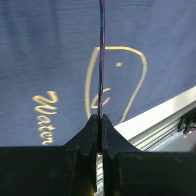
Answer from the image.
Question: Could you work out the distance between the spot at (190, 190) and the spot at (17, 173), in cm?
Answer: 3.3 cm

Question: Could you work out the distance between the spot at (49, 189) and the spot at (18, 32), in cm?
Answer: 14.2 cm

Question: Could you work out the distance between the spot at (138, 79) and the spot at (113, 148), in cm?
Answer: 20.9 cm

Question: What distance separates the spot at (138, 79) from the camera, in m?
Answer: 0.266 m

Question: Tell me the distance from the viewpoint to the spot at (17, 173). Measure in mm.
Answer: 31 mm

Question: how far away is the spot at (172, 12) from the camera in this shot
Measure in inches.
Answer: 9.0 in

